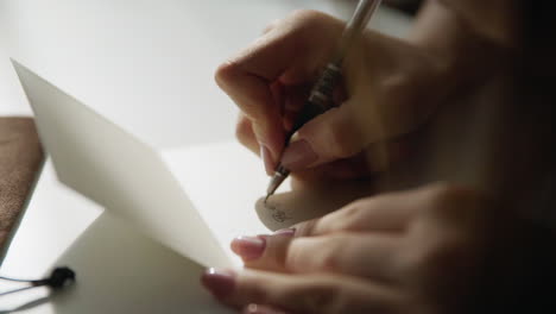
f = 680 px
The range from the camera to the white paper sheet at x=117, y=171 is 27cm.
